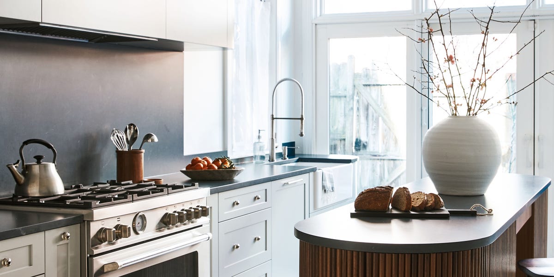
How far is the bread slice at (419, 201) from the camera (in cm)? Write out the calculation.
Edges: (418, 191), (418, 211)
True size ≈ 7.4 cm
Size in pixels = 211 - 191 = 20 px
Focal length ≈ 570 px
Depth = focal length * true size / size in pixels = 570 * 7.4 / 20 = 210.9 cm
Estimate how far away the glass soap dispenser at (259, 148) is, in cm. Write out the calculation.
Edges: (259, 129), (259, 162)
True size ≈ 25.0 cm
Size in pixels = 162 - 129 = 33 px
Depth = focal length * true size / size in pixels = 570 * 25.0 / 33 = 431.8 cm
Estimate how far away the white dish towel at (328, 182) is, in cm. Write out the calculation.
Edges: (327, 168), (328, 193)
True size ≈ 18.0 cm
Size in pixels = sqrt((328 - 327)^2 + (193 - 168)^2) = 25 px
Depth = focal length * true size / size in pixels = 570 * 18.0 / 25 = 410.4 cm
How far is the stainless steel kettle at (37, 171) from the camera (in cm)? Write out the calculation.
Edges: (6, 166), (56, 166)
True size ≈ 19.7 cm
Size in pixels = 56 - 6 = 50 px
Depth = focal length * true size / size in pixels = 570 * 19.7 / 50 = 224.6 cm
